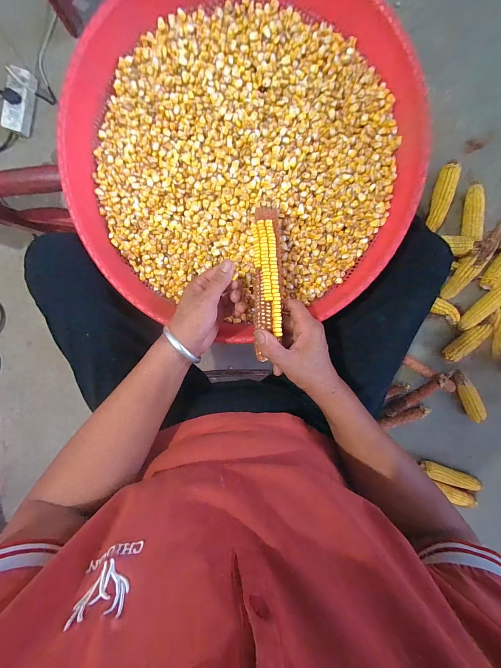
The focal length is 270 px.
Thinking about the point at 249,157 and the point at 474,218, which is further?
the point at 474,218

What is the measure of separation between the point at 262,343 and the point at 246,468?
0.135 m

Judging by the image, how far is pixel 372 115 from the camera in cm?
35.7

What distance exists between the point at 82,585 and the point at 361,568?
18.7 centimetres

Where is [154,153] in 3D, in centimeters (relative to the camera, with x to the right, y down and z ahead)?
(-13.8, -26.0, 38.2)

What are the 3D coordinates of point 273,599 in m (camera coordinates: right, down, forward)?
(0.014, 0.160, 0.159)

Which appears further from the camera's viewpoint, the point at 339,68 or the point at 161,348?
the point at 339,68

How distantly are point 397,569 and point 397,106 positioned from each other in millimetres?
503

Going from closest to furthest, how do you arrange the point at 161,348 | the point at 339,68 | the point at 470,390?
the point at 161,348
the point at 339,68
the point at 470,390

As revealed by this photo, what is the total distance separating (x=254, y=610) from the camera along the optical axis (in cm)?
14.5

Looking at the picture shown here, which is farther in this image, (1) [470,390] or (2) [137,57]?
(1) [470,390]

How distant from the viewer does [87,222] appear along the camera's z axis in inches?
14.51

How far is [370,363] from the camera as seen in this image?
1.390 feet

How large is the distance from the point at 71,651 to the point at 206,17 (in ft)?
2.081

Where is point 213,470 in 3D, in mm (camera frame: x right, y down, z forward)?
(-38, 140, 273)

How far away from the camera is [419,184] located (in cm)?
33.0

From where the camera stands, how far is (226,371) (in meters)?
0.770

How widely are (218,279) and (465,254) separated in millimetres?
731

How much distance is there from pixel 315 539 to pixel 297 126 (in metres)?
0.474

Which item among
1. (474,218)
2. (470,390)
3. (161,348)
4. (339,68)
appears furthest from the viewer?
(470,390)

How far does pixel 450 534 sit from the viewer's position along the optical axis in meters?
0.283

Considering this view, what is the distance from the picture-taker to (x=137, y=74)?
36.4cm

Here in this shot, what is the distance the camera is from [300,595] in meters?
0.166
